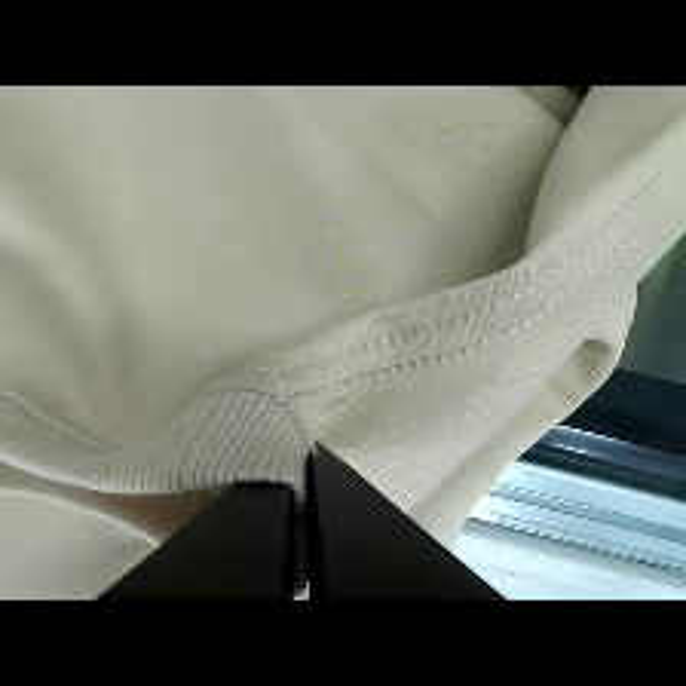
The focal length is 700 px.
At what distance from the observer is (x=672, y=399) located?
0.34m

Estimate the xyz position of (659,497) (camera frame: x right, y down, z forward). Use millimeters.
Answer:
(182, 59, 353)

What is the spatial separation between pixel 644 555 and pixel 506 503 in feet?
0.25

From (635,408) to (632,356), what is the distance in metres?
0.03

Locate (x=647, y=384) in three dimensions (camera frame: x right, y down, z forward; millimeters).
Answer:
(166, 2, 334)

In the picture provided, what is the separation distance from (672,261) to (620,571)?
0.16 m

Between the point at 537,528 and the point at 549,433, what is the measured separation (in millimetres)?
55

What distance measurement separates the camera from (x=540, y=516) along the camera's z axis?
1.207 ft

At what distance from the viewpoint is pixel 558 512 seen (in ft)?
1.20

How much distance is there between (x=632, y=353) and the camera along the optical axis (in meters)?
0.33

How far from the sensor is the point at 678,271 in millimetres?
313

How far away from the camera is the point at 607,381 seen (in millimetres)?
336

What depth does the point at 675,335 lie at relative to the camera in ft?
1.06

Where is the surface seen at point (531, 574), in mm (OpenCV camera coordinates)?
(126, 104, 379)

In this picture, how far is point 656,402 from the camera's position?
0.34m

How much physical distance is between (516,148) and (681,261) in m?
0.10

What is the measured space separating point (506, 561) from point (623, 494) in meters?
0.07

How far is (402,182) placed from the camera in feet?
0.88
